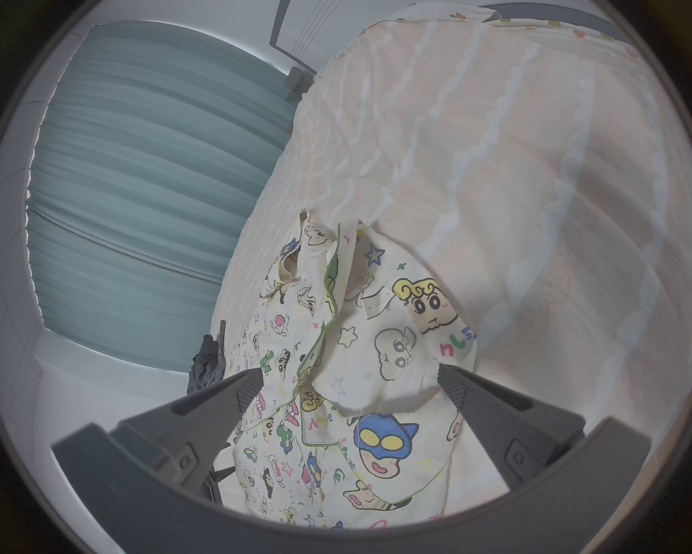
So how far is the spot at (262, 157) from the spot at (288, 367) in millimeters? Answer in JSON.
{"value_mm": 1484}

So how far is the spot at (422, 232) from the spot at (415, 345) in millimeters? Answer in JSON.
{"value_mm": 92}

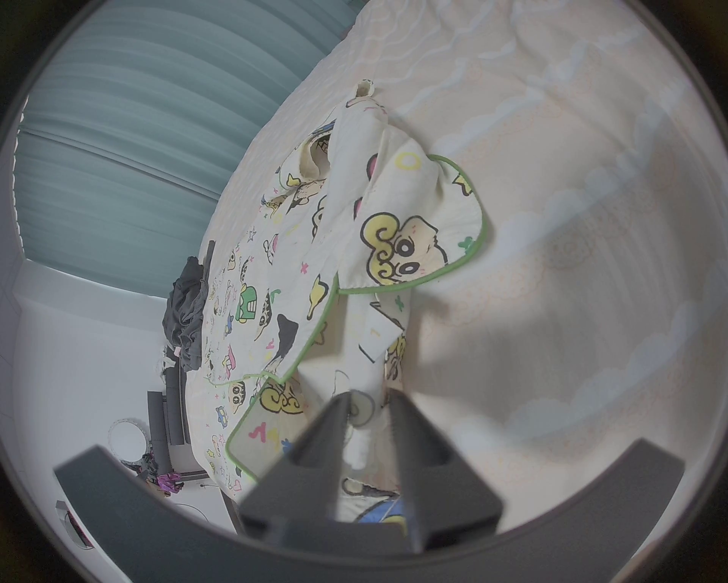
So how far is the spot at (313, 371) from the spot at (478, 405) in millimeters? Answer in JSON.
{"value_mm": 97}

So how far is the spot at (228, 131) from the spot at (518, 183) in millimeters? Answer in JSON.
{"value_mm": 1579}

